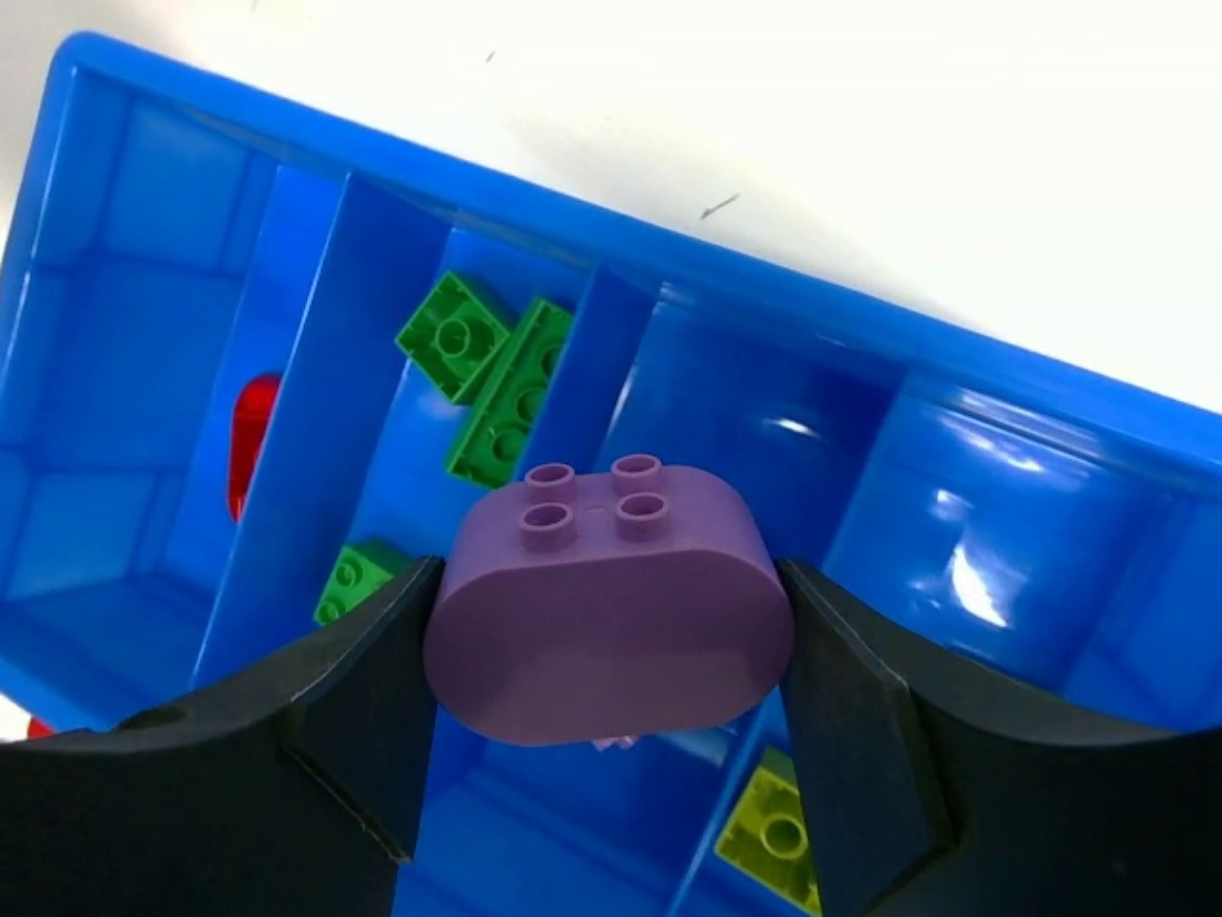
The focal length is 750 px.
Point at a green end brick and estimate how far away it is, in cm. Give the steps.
Pixel: (455, 335)
Endpoints: (428, 377), (490, 293)
Size in pixels = √((490 − 428)² + (377 − 293)²) = 104 px
Actual size ≈ 3.5 cm
Distance from the camera = focal length × actual size / size in pixels = 750 × 3.5 / 104 = 25.2 cm
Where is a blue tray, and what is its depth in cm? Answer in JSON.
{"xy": [218, 234], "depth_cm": 27.5}
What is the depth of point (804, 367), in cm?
23.4
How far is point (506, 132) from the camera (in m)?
0.265
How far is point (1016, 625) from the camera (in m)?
0.220
